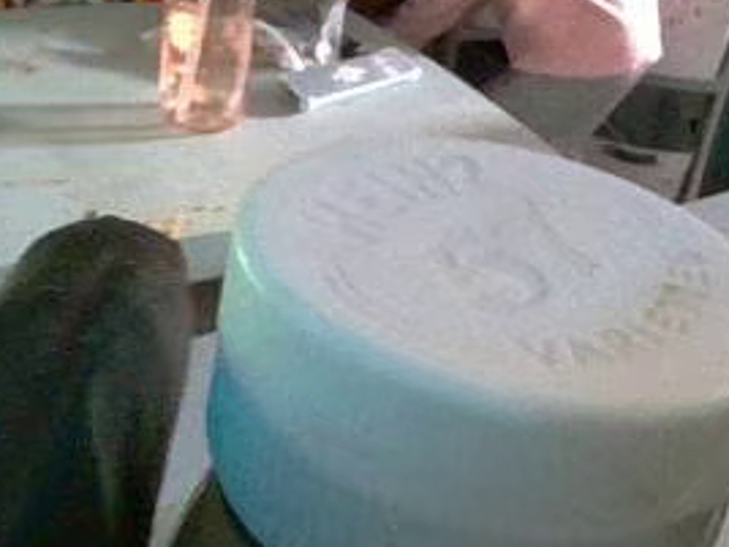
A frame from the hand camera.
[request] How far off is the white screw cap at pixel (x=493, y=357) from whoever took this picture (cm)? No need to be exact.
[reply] about 7 cm
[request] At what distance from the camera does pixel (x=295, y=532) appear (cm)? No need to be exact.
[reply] about 7 cm
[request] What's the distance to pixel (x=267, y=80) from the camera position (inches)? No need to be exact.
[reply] about 41 in
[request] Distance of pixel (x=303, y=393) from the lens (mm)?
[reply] about 68 mm
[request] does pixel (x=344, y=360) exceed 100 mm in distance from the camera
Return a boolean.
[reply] false
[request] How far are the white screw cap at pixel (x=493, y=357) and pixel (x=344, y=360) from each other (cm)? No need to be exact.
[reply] about 1 cm
